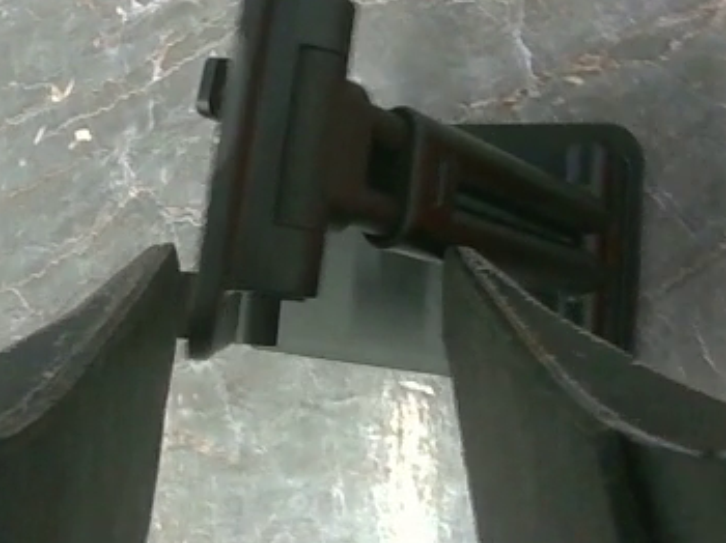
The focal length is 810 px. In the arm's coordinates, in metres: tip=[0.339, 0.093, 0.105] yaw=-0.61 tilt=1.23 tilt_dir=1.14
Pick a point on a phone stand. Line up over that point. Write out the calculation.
Phone stand: at (285, 144)
Spot straight below the gripper: (311, 266)
Gap right in the picture ≈ 0.007 m (as if seen from straight overhead; perspective puts the point's pixel left of the landing spot)
Gap up in the picture ≈ 0.015 m
Picture right, in the arm's axes = (cos(yaw), sin(yaw)) = (cos(-0.61), sin(-0.61)) = (0.820, -0.573)
Picture up, in the arm's axes = (-sin(yaw), cos(yaw)) = (0.573, 0.820)
Move = gap right × picture right + gap up × picture up = 0.007 × (0.820, -0.573) + 0.015 × (0.573, 0.820) = (0.014, 0.008) m
Target = tip + move = (0.339, 0.093) + (0.014, 0.008) = (0.353, 0.101) m
Length of the move = √(0.014² + 0.008²) = 0.016 m
Lined up before moving (within 0.02 m)? 0.016 < 0.02, so yes
